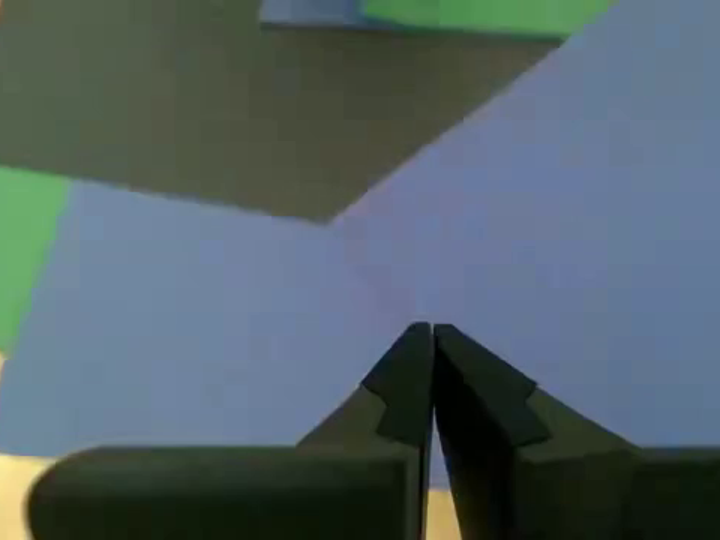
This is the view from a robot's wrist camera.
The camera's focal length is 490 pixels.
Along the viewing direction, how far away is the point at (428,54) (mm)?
207 mm.
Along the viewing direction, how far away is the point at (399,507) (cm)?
3.4 cm.
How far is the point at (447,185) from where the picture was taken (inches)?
7.1 in.
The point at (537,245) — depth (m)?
0.165 m.
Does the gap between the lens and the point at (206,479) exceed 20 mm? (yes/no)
Yes.
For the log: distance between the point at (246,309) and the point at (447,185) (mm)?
86 mm.
